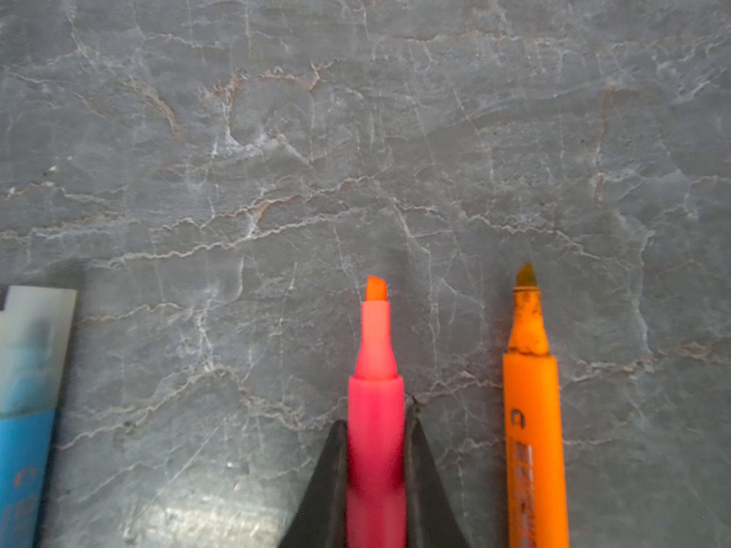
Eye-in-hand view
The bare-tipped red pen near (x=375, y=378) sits 8.1 centimeters from the camera.
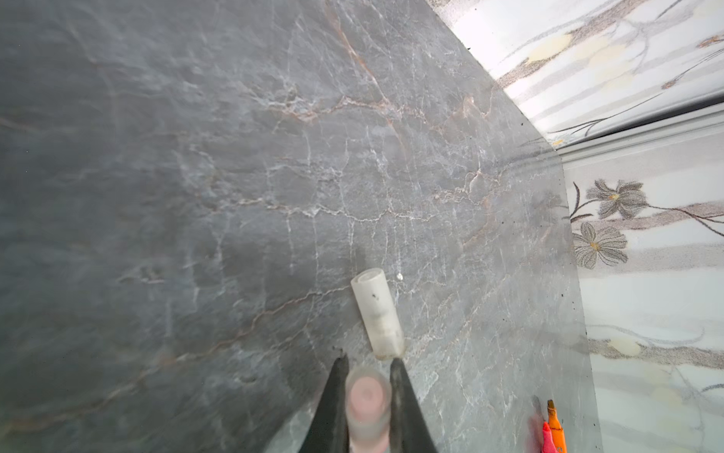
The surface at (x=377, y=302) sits 10.8 centimeters from the camera.
